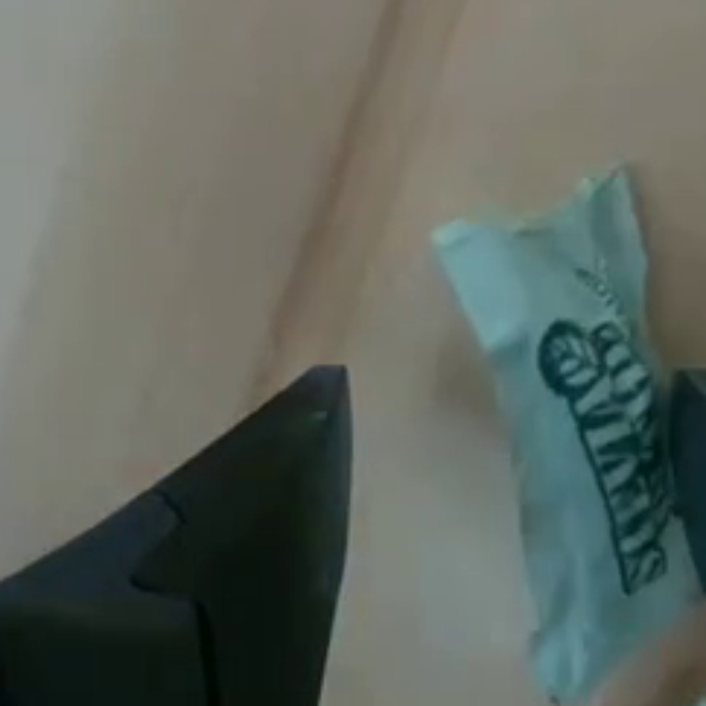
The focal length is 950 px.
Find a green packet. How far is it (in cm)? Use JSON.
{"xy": [547, 275], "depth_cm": 10.7}
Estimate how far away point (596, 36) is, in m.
0.103
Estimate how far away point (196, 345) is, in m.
0.117
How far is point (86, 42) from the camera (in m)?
0.110
